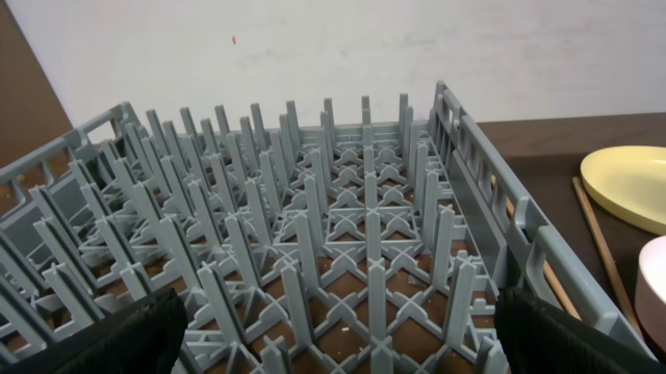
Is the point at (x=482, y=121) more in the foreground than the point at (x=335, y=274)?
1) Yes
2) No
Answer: 2
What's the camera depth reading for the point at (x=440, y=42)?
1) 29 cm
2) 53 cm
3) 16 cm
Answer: 2
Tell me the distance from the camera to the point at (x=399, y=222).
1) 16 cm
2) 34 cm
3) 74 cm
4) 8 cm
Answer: 2
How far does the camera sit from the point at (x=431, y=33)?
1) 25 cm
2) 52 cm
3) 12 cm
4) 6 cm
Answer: 2
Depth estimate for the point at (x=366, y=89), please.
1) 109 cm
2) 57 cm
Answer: 2
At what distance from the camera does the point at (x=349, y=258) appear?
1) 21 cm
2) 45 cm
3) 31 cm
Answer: 3
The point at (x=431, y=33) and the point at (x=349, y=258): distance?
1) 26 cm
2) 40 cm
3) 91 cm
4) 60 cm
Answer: 2
